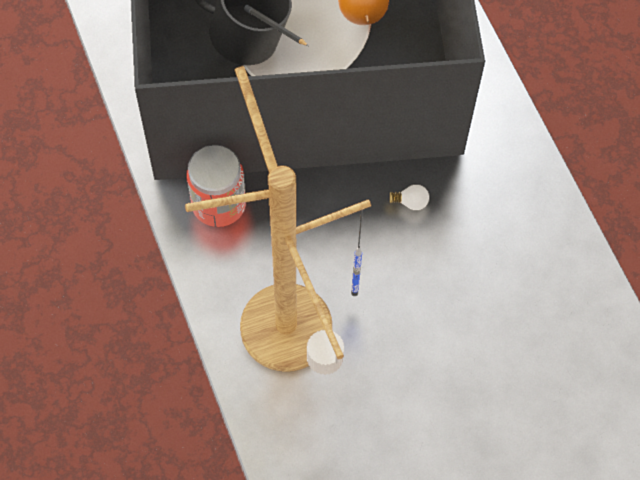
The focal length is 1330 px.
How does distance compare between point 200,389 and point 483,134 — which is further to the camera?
point 200,389

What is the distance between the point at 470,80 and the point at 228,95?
28.2cm

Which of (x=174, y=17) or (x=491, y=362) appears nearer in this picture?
(x=491, y=362)

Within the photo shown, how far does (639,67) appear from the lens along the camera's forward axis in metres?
2.675

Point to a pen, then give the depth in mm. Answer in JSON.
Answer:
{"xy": [356, 272], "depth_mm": 1515}

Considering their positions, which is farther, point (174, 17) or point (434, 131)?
point (174, 17)

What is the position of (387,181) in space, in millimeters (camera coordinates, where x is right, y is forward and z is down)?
(86, 1692, -75)

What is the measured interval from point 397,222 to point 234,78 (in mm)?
304

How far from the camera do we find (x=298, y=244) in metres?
1.653

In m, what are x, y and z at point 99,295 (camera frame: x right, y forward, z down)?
(-0.407, 2.449, 0.103)

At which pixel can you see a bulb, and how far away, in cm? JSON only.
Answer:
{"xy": [411, 197], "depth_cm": 165.1}

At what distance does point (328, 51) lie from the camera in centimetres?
170.7

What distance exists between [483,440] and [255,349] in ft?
0.948

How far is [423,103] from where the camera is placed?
158.2 centimetres

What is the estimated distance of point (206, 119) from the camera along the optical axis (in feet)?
5.138

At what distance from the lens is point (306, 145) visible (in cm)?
164.7

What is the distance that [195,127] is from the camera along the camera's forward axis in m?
1.580

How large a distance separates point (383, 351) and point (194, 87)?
388 mm

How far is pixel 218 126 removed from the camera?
1.583m
